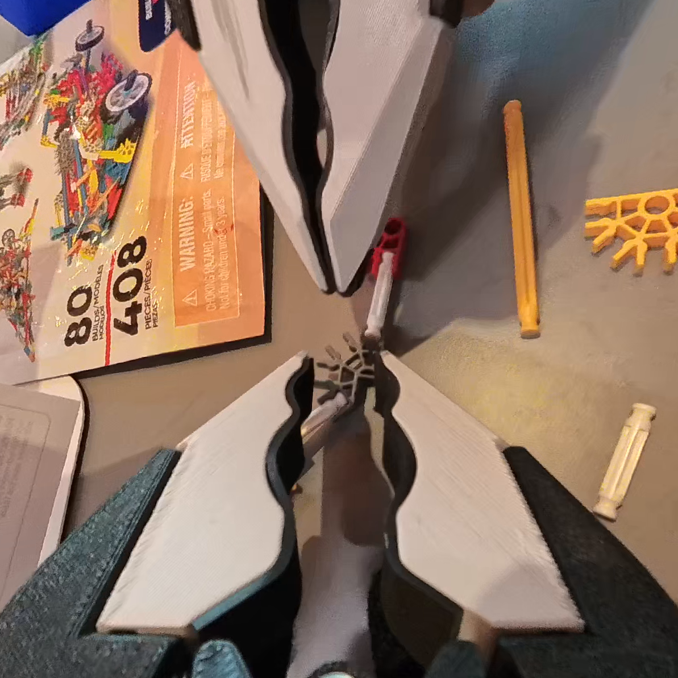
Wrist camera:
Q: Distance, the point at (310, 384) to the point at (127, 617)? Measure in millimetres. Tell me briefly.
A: Taking depth into account, the point at (310, 384) and the point at (127, 617) are 76mm apart.
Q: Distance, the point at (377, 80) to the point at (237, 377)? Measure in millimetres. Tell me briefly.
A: Taking depth into account, the point at (377, 80) and the point at (237, 377) are 120mm apart.
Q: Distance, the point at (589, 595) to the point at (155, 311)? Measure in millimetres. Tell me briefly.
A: Taking depth into account, the point at (589, 595) and the point at (155, 311) are 194mm apart.
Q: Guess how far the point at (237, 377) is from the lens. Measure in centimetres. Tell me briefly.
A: In this image, the depth of the point at (237, 377) is roughly 19.0cm.
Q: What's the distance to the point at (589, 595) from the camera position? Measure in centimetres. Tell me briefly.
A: In camera coordinates, the point at (589, 595) has a depth of 6.1cm.
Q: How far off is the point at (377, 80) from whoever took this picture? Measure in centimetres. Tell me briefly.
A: The point at (377, 80) appears at a camera distance of 10.7cm.
